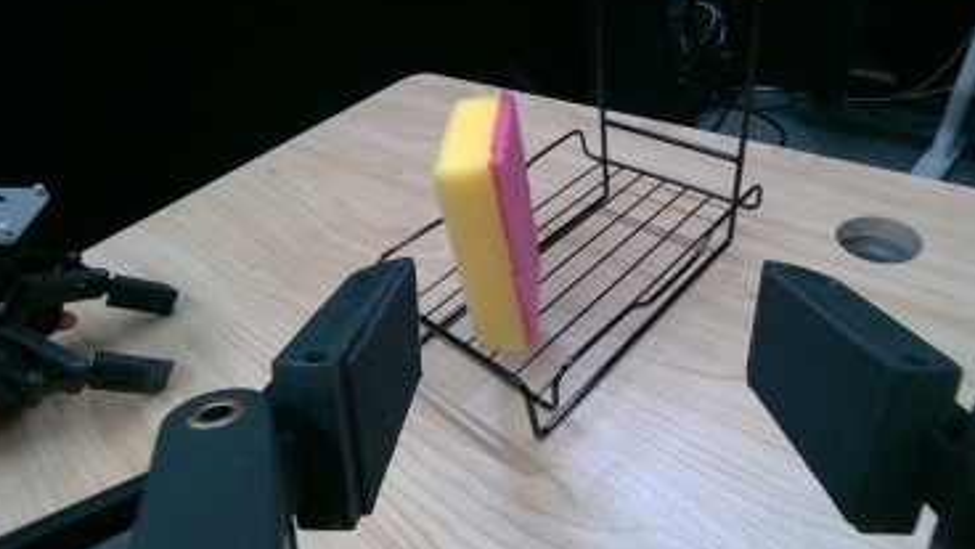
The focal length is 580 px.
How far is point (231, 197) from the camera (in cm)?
53.6
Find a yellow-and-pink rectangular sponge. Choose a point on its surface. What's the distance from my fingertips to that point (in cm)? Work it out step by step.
Where the fingertips would meet: pixel (584, 325), depth ≈ 11.2 cm
Yellow-and-pink rectangular sponge: pixel (491, 213), depth ≈ 23.7 cm
Ahead = object depth − fingertip depth = 23.7 − 11.2 = 12.5 cm
Right of the fingertips ≈ -2.8 cm
Down from the fingertips ≈ -3.7 cm
Distance = √(ahead² + right² + down²) = √(12.5² + (-2.8)² + (-3.7)²) = 13.3 cm
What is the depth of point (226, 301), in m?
0.42
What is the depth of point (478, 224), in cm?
24.0
